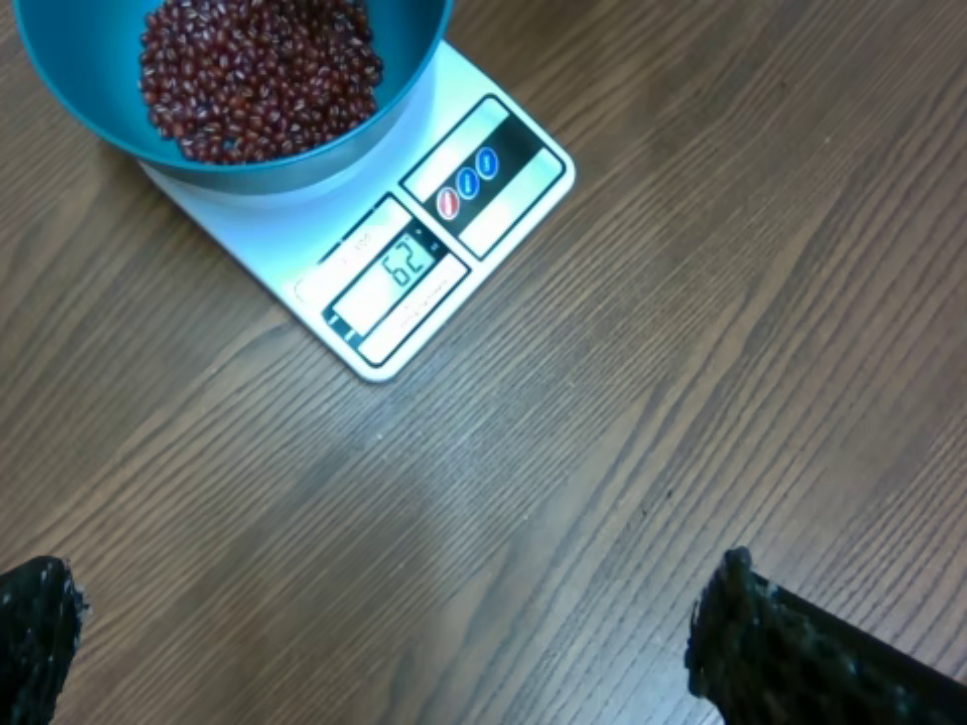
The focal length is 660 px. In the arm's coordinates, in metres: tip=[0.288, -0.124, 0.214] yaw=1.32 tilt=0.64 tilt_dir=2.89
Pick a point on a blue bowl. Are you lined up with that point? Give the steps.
Blue bowl: pixel (79, 33)
Going straight down, the gripper lands at: (392, 517)
Offset right in the image: about -0.134 m
Offset up in the image: about 0.199 m
Image right, in the arm's axes = (cos(yaw), sin(yaw)) = (cos(1.32), sin(1.32)) = (0.248, 0.969)
Image up, in the arm's axes = (-sin(yaw), cos(yaw)) = (-0.969, 0.248)
Move = offset right * image right + offset up * image up = -0.134 * (0.248, 0.969) + 0.199 * (-0.969, 0.248) = (-0.226, -0.080) m
New position = tip + move = (0.288, -0.124) + (-0.226, -0.080) = (0.062, -0.204) m
Length of the move = sqrt((-0.226)^2 + (-0.080)^2) = 0.240 m
Lined up (within 0.02 m)? 0.240 >= 0.02, so no
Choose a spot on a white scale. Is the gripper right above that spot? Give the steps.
White scale: pixel (375, 244)
Going straight down, the gripper lands at: (392, 517)
Offset right in the image: about -0.010 m
Offset up in the image: about 0.128 m
Image right, in the arm's axes = (cos(yaw), sin(yaw)) = (cos(1.32), sin(1.32)) = (0.248, 0.969)
Image up, in the arm's axes = (-sin(yaw), cos(yaw)) = (-0.969, 0.248)
Move = offset right * image right + offset up * image up = -0.010 * (0.248, 0.969) + 0.128 * (-0.969, 0.248) = (-0.127, 0.022) m
New position = tip + move = (0.288, -0.124) + (-0.127, 0.022) = (0.161, -0.102) m
Length of the move = sqrt((-0.127)^2 + 0.022^2) = 0.129 m
Lined up (within 0.02 m)? 0.129 >= 0.02, so no
